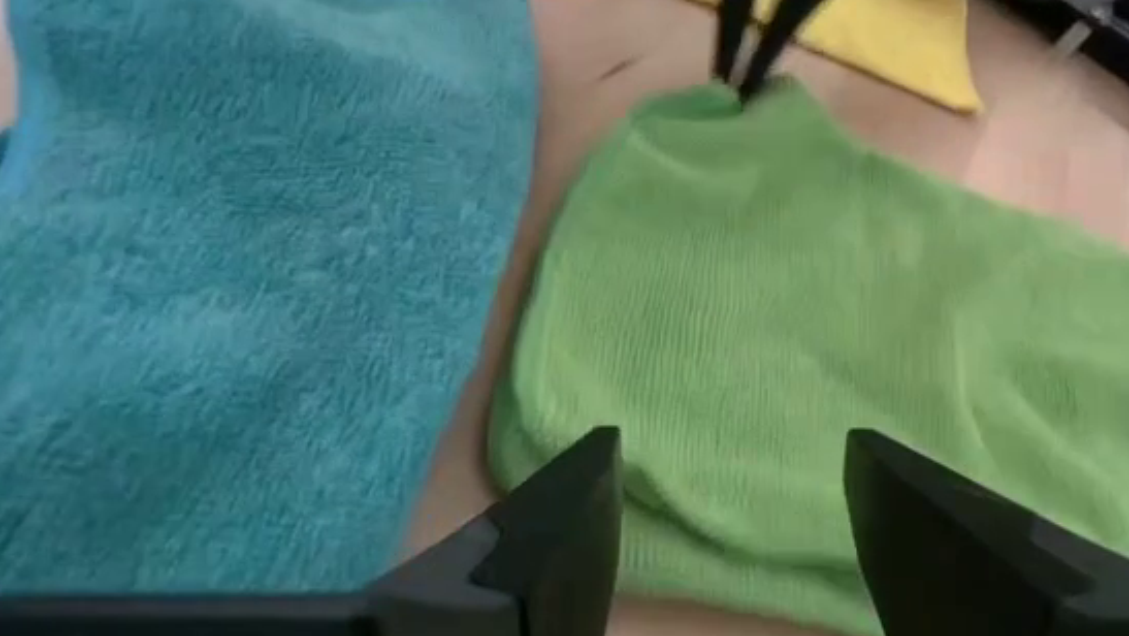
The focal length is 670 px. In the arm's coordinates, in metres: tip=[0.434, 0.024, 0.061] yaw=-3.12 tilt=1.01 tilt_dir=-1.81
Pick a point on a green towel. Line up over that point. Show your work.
Green towel: pixel (865, 358)
Where the gripper would land: (607, 576)
Gap right in the picture ≈ 0.082 m
Gap up in the picture ≈ 0.077 m
Picture right, in the arm's axes = (cos(yaw), sin(yaw)) = (cos(-3.12), sin(-3.12)) = (-1.000, -0.022)
Picture up, in the arm's axes = (-sin(yaw), cos(yaw)) = (0.022, -1.000)
Move = gap right * picture right + gap up * picture up = 0.082 * (-1.000, -0.022) + 0.077 * (0.022, -1.000) = (-0.080, -0.079) m
New position = tip + move = (0.434, 0.024) + (-0.080, -0.079) = (0.354, -0.055) m
Distance to move = sqrt((-0.080)^2 + (-0.079)^2) = 0.112 m
Already lined up (within 0.02 m)? 0.112 >= 0.02, so no
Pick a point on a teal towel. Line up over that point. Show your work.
Teal towel: pixel (248, 277)
Where the gripper would land: (607, 576)
Gap right in the picture ≈ -0.088 m
Gap up in the picture ≈ 0.045 m
Picture right, in the arm's axes = (cos(yaw), sin(yaw)) = (cos(-3.12), sin(-3.12)) = (-1.000, -0.022)
Picture up, in the arm's axes = (-sin(yaw), cos(yaw)) = (0.022, -1.000)
Move = gap right * picture right + gap up * picture up = -0.088 * (-1.000, -0.022) + 0.045 * (0.022, -1.000) = (0.089, -0.043) m
New position = tip + move = (0.434, 0.024) + (0.089, -0.043) = (0.523, -0.019) m
Distance to move = sqrt(0.089^2 + (-0.043)^2) = 0.099 m
Already lined up (within 0.02 m)? 0.099 >= 0.02, so no
